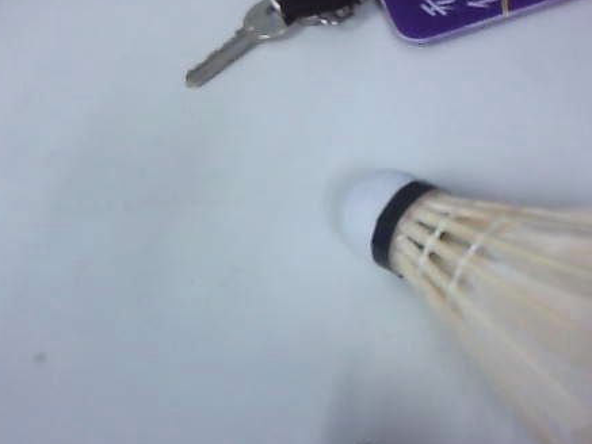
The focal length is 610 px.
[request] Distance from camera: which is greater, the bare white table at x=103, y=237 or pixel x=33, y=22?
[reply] Pixel x=33, y=22
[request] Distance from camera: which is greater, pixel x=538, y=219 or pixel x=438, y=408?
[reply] Pixel x=438, y=408
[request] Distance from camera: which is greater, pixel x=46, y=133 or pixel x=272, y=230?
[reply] Pixel x=46, y=133
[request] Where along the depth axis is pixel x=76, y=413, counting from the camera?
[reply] 6.6 inches
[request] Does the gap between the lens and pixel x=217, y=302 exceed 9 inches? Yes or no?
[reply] No
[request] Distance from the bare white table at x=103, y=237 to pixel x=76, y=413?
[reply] 2.1 inches
